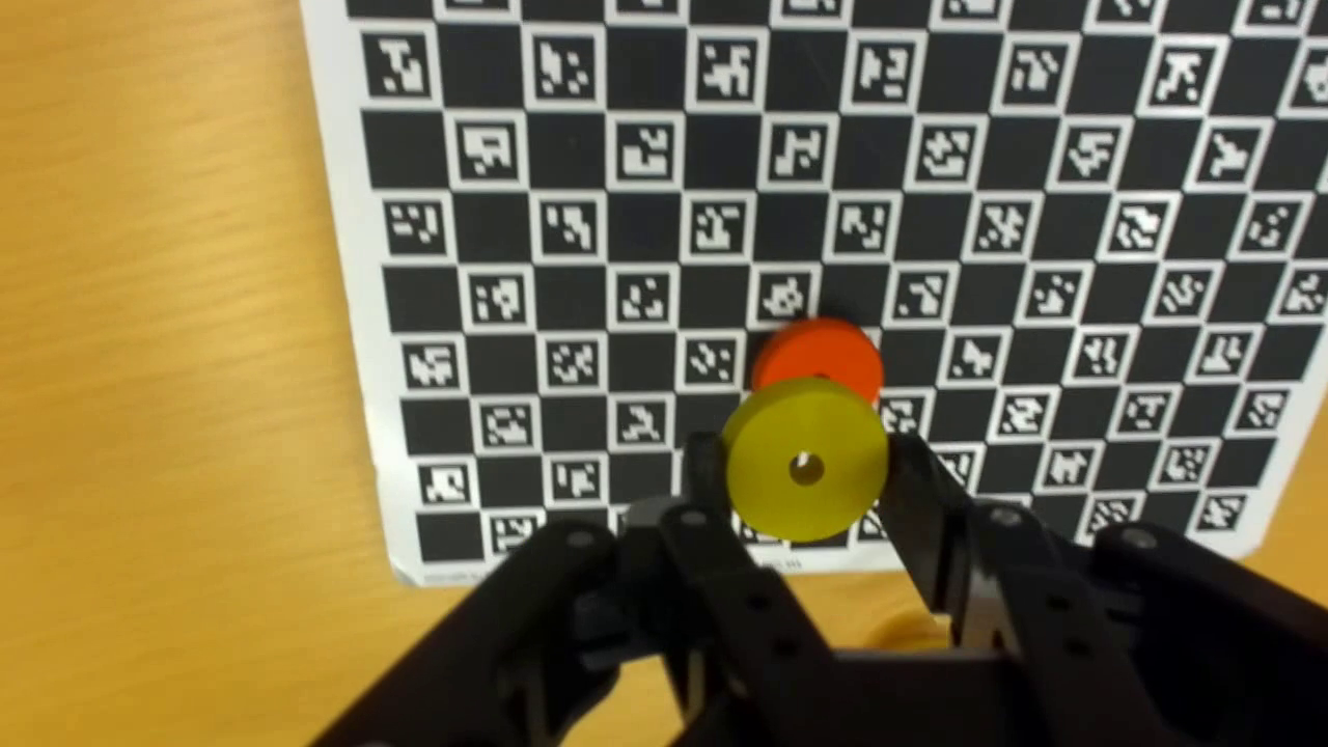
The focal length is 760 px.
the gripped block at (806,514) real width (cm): 4
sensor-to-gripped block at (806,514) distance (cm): 16
